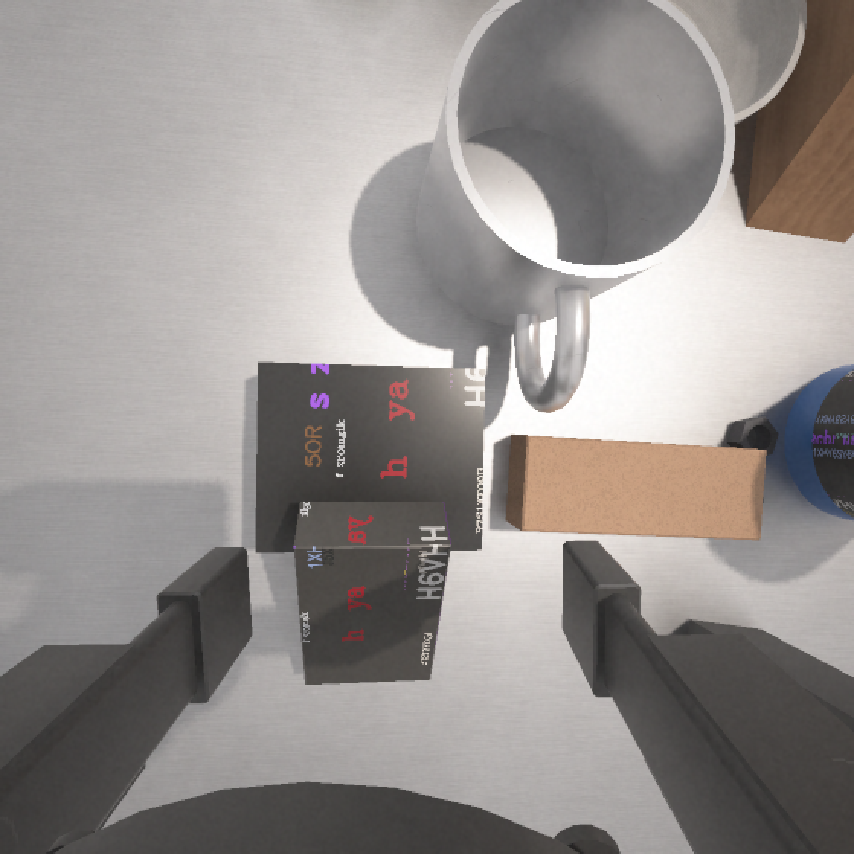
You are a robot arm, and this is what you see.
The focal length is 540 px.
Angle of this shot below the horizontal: 83°
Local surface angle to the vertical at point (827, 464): 0°
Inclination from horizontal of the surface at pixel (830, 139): 53°
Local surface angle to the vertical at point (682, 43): 1°
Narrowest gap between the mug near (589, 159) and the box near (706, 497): 0.013 m
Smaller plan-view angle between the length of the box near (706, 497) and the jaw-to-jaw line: 5°
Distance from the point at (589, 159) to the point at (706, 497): 0.143 m
